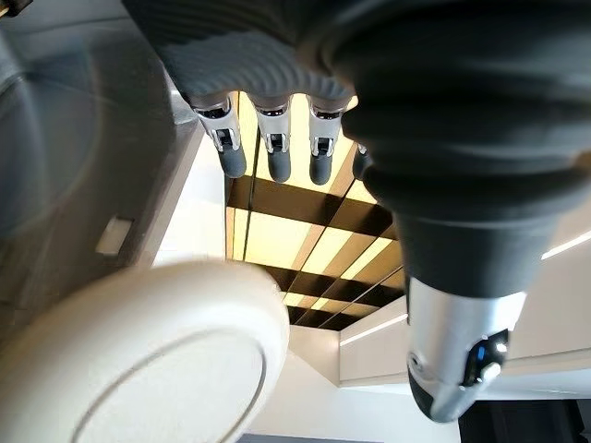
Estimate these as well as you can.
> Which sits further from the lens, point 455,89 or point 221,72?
It would be point 221,72.
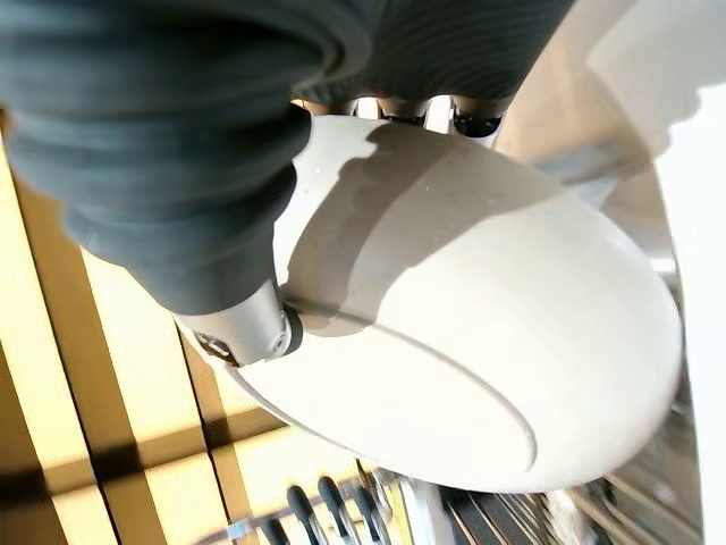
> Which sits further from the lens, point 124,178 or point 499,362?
It would be point 499,362.
